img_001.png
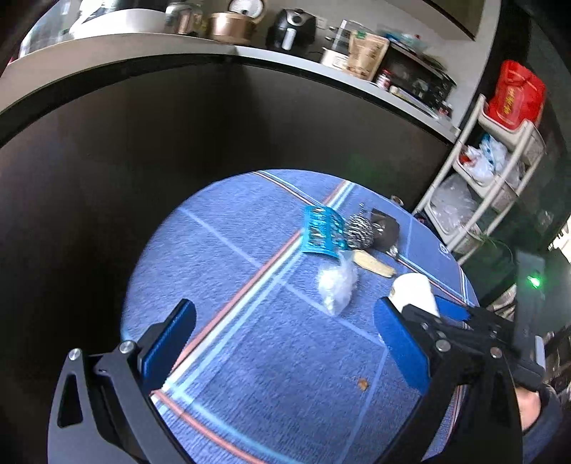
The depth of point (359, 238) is 28.0 cm.
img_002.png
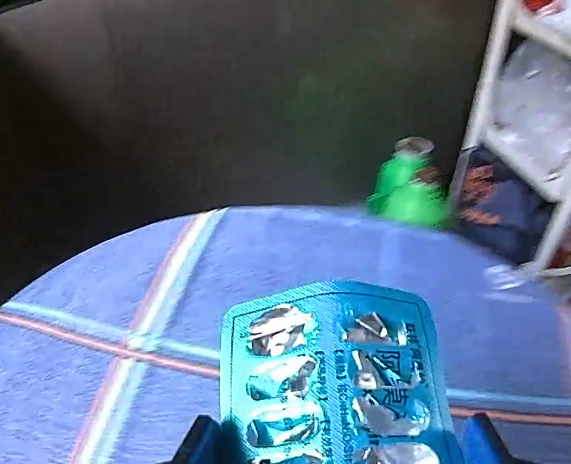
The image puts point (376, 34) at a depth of 98.6 cm.
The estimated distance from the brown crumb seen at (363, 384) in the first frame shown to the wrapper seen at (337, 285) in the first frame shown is 10.8 cm.
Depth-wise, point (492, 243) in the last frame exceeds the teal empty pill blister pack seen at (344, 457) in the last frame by 84.3 cm.
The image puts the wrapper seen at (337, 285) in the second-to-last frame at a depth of 21.4 cm.
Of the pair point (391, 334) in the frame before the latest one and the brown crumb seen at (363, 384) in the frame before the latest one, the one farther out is the brown crumb seen at (363, 384) in the frame before the latest one.
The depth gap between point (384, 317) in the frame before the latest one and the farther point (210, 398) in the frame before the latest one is 3.6 cm.
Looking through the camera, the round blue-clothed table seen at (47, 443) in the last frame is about 23.7 cm away.
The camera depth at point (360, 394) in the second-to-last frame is 16.4 cm.
